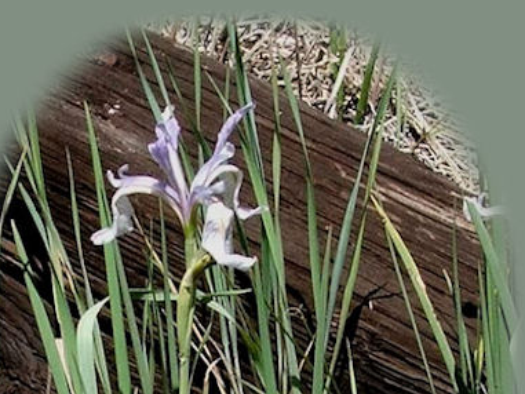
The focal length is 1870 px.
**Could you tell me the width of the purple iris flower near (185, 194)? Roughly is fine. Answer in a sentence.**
I'd estimate 0.08 m.

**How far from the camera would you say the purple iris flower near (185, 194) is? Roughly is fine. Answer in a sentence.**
It's 0.96 m away.

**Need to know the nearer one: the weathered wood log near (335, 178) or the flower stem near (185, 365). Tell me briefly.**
The flower stem, it seems.

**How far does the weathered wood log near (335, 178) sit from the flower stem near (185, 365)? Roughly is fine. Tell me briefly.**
About 0.35 m.

